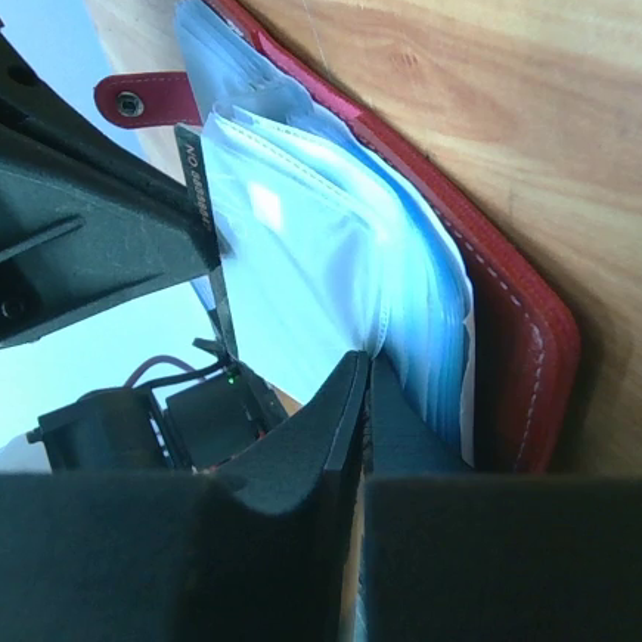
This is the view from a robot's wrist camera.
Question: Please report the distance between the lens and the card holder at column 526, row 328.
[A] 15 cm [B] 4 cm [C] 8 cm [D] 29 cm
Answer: [C]

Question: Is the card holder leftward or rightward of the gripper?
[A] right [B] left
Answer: [A]

